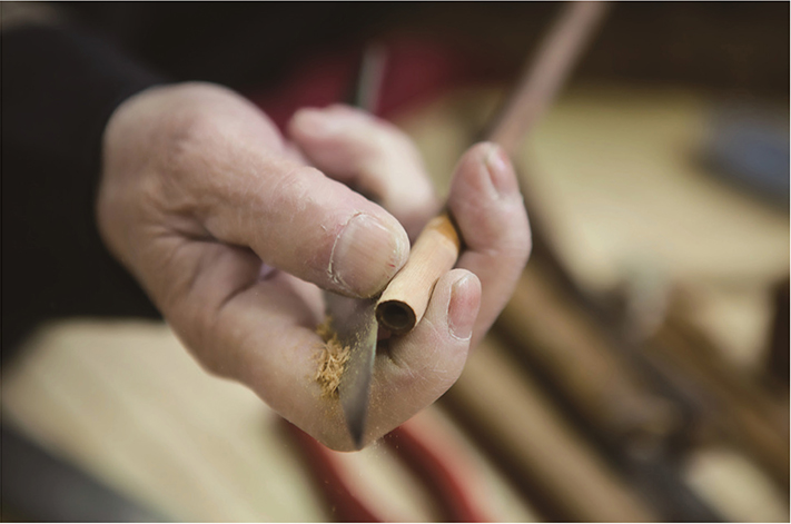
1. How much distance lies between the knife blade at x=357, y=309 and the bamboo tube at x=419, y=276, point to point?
0.7 inches or so.
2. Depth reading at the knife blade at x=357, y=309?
Roughly 7.2 inches.
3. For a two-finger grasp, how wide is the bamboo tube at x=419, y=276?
I'd put it at 0.3 inches.
